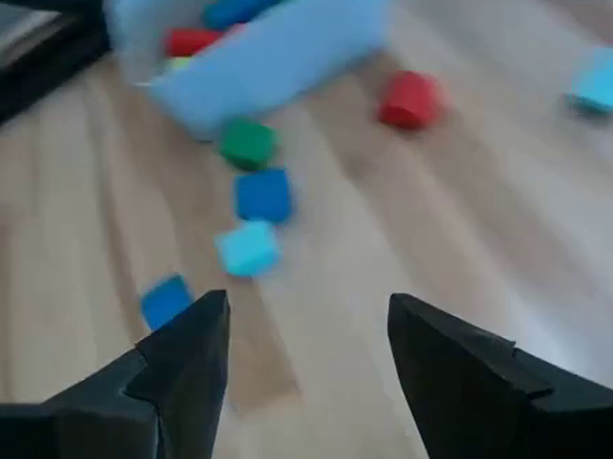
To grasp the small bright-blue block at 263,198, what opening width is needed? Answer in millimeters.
38
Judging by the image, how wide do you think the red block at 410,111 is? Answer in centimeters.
4.2
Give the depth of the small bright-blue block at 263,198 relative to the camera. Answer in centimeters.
30.5
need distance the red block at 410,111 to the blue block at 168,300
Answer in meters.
0.204
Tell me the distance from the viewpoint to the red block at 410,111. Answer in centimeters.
29.4
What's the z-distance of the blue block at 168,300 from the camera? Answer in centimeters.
30.3
